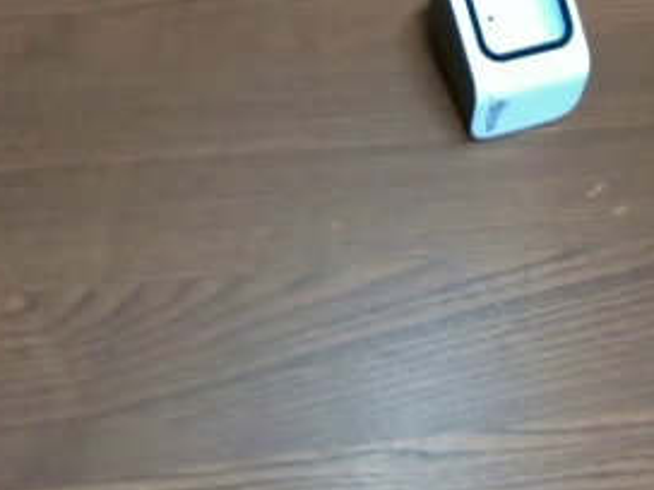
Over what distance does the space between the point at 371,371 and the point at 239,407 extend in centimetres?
8.6

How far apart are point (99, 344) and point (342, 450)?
0.544ft

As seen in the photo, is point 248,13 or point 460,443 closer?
point 460,443

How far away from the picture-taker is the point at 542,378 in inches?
20.04

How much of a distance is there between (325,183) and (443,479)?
21.9 centimetres

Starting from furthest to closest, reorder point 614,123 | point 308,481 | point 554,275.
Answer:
1. point 614,123
2. point 554,275
3. point 308,481

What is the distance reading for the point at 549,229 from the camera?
552mm

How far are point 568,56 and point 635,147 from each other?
101 millimetres

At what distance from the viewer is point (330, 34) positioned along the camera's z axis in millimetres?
608

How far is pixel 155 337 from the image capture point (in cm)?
51.5

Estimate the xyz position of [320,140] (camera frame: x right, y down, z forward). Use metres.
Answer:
(-0.002, -0.074, 0.573)

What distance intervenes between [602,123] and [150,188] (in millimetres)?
334

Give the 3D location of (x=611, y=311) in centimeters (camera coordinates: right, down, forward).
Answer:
(20.1, 4.6, 52.9)

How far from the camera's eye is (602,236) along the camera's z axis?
55.1 cm

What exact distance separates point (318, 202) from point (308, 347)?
4.08 inches

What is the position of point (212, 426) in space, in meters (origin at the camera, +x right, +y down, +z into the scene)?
(-0.069, 0.113, 0.494)

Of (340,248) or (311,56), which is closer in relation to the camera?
(340,248)

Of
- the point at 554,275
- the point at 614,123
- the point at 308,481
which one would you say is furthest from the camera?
the point at 614,123

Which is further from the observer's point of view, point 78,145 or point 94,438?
point 78,145

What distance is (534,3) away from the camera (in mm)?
533

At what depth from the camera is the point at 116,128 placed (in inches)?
22.52

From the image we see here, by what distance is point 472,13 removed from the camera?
20.74 inches

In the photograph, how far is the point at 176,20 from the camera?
0.61m
